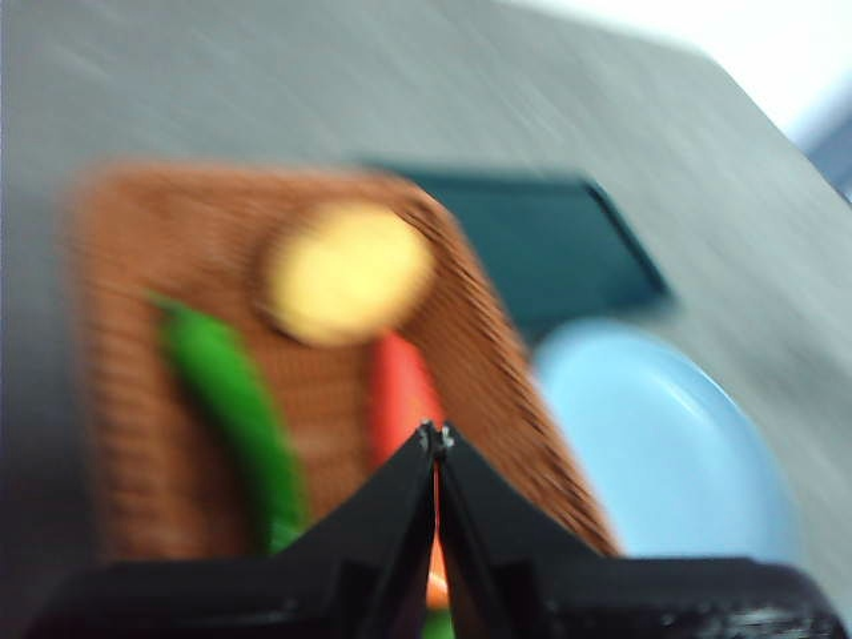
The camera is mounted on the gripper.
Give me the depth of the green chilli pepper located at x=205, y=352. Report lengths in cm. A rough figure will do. 27 centimetres or so.
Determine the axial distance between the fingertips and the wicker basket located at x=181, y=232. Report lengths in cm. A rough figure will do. About 19 centimetres, forward only.
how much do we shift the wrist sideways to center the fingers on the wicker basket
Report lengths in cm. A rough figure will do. 13 centimetres to the left.
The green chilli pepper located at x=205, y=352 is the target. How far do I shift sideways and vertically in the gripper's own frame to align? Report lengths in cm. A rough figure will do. It's 10 centimetres to the left and 3 centimetres down.
